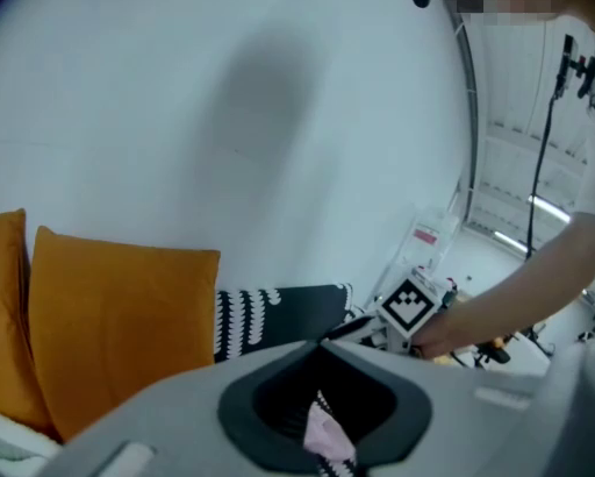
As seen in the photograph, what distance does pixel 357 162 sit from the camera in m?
0.69

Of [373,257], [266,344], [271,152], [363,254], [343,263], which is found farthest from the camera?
[373,257]

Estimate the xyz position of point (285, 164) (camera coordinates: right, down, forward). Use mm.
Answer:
(-38, -225, 519)

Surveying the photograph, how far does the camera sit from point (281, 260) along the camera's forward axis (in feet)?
2.17

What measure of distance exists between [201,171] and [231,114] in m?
0.16

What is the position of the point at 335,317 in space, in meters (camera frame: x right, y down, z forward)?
(0.214, 0.447, 0.920)

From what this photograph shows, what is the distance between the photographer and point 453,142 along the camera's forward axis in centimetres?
135.9

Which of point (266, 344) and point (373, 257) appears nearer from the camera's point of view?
point (266, 344)

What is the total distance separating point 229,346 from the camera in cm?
51.0

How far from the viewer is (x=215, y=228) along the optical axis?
468 mm

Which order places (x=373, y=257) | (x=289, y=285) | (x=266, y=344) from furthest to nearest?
(x=373, y=257), (x=289, y=285), (x=266, y=344)

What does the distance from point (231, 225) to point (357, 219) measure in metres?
0.60

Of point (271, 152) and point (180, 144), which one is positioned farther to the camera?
point (271, 152)

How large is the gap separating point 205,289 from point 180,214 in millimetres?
196

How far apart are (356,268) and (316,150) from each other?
2.472 ft

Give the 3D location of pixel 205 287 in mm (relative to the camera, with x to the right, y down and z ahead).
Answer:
(-235, 120, 404)

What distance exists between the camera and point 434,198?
152.7cm

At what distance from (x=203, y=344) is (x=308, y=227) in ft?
1.71

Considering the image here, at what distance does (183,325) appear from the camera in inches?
13.62

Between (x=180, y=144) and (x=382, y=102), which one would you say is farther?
(x=382, y=102)

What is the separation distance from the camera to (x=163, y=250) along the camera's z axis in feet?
1.20

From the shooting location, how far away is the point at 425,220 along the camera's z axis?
1.24 metres

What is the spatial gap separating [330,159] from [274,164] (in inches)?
8.81
